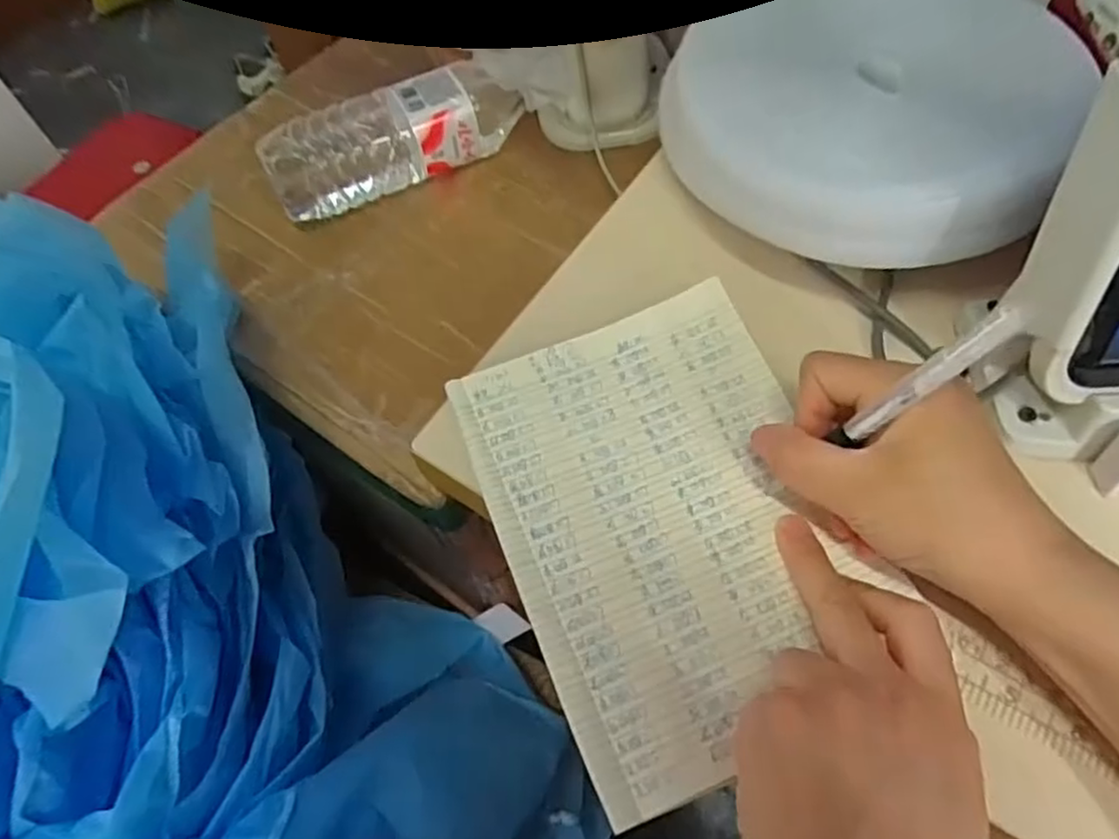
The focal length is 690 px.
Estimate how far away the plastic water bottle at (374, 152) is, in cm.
52.1
